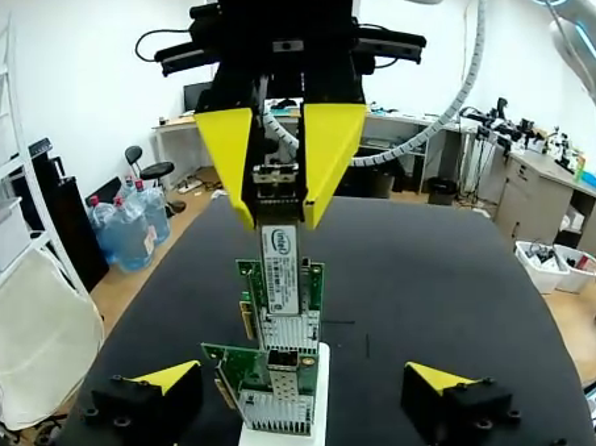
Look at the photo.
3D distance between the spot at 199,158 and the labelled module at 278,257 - 350.7 cm
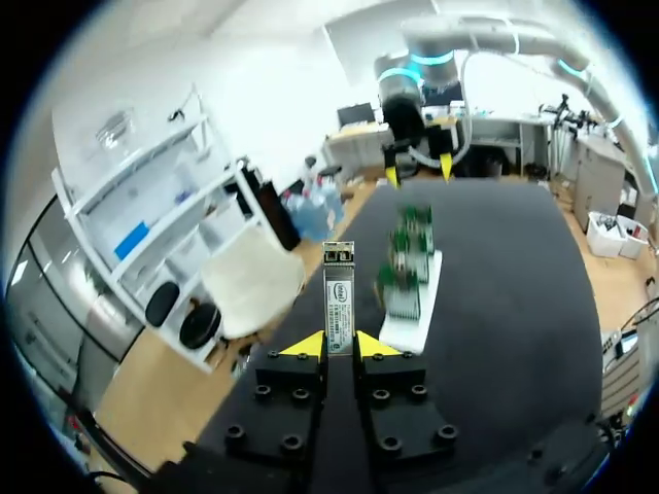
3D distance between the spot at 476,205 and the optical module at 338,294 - 61.6 cm
